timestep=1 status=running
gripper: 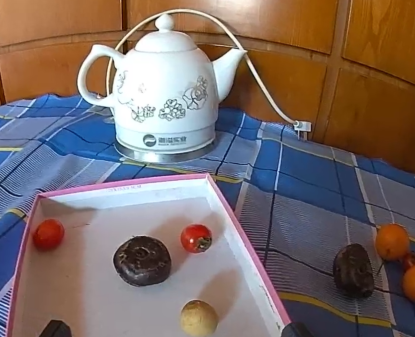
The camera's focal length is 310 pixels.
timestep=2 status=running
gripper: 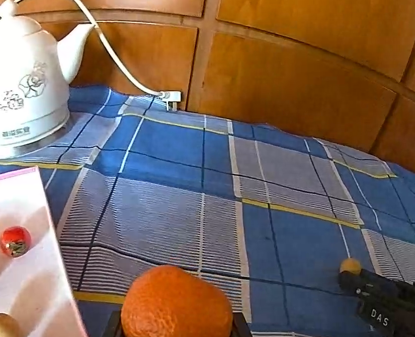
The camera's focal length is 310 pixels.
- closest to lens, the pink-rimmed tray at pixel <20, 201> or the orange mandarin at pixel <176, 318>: The orange mandarin
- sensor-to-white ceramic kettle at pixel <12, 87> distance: 29.2cm
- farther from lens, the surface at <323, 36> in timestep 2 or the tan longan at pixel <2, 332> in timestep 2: The surface at <323, 36> in timestep 2
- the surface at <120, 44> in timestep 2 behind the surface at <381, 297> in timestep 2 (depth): 27.2cm
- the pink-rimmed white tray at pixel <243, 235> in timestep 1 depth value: 25.1cm
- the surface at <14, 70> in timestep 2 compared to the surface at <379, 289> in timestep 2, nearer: The surface at <379, 289> in timestep 2
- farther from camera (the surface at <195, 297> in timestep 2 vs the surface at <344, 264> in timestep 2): The surface at <344, 264> in timestep 2
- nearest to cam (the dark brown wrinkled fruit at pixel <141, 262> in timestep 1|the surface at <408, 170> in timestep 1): The dark brown wrinkled fruit at pixel <141, 262> in timestep 1
